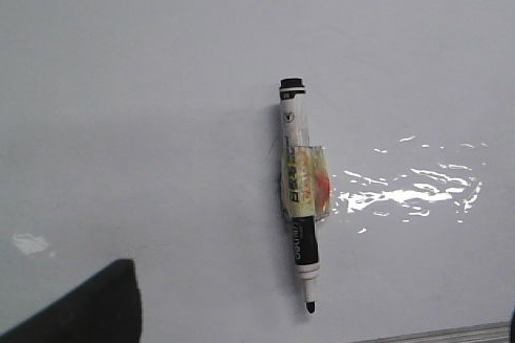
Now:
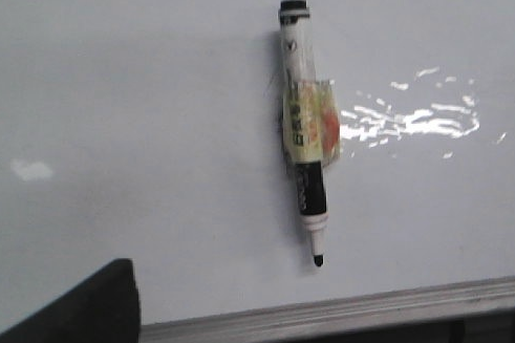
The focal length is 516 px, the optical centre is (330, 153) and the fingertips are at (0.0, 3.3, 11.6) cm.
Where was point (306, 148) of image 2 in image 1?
[301, 204]
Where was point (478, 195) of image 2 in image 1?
[453, 249]
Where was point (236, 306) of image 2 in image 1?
out of view
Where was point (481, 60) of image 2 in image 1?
[451, 130]
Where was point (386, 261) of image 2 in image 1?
[372, 310]
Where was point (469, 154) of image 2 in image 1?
[444, 212]
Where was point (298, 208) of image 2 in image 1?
[293, 259]
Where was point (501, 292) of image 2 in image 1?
[475, 339]
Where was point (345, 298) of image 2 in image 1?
out of view
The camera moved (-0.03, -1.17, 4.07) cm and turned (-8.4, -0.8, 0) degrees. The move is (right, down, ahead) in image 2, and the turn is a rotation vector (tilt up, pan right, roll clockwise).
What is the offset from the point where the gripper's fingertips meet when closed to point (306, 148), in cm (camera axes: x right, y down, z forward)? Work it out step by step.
Same point in image 1: (301, 204)
Lens distortion: small
Corrected for the turn = (301, 204) rotated by (8.4, 0.8, 0) degrees = (308, 128)
Shift in y = 128 - 148 = -20 px
Pixels from centre = 128 - 153 = -25 px
Depth = (focal length * move down - pixels from centre * move ahead) / shift = (516 * (-1.17) - (-25) * 4.07) / (-20) = (-603.72 - (-101.75)) / (-20) = -501.97 / (-20) = 25.1 cm
Right of the camera = (x - centre x) * depth / focal length = (306 - 330) * 25.1 / 516 = -1.2 cm
Down from the camera = (y - centre y) * depth / focal length = (148 - 153) * 25.1 / 516 = -0.2 cm
From the fingertips = (right, down, depth) - fingertips = (-1.2, -0.2, 25.1) - (0.0, 3.3, 11.6) = (-1.2, -3.5, 13.5) cm
Would closing now pinch that exact spot? no
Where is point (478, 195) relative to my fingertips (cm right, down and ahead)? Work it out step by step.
Same point in image 1: (453, 249)
Lens distortion: small
Corrected for the turn = (453, 249) rotated by (8.4, 0.8, 0) degrees = (459, 172)
Shift in y = 172 - 195 = -23 px
Pixels from centre = 172 - 153 = 19 px
Depth = (focal length * move down - pixels from centre * move ahead) / shift = (516 * (-1.17) - 19 * 4.07) / (-23) = (-603.72 - 77.33) / (-23) = -681.05 / (-23) = 29.6 cm
Right of the camera = (x - centre x) * depth / focal length = (478 - 330) * 29.6 / 516 = 8.5 cm
Down from the camera = (y - centre y) * depth / focal length = (195 - 153) * 29.6 / 516 = 2.4 cm
From the fingertips = (right, down, depth) - fingertips = (8.5, 2.4, 29.6) - (0.0, 3.3, 11.6) = (8.5, -0.9, 18.0) cm
Would closing now pinch that exact spot? no
